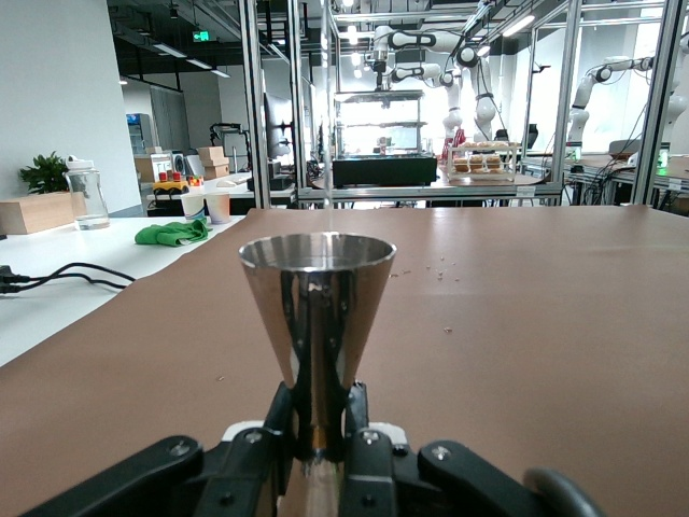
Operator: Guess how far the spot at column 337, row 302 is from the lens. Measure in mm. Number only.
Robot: 111
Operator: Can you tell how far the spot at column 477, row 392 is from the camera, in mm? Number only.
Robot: 366
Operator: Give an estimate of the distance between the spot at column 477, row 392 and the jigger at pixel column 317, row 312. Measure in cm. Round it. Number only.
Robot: 30
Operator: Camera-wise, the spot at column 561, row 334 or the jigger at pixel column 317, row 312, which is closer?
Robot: jigger at pixel column 317, row 312
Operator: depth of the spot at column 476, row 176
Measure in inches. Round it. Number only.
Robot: 82
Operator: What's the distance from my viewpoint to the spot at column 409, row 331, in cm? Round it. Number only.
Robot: 49
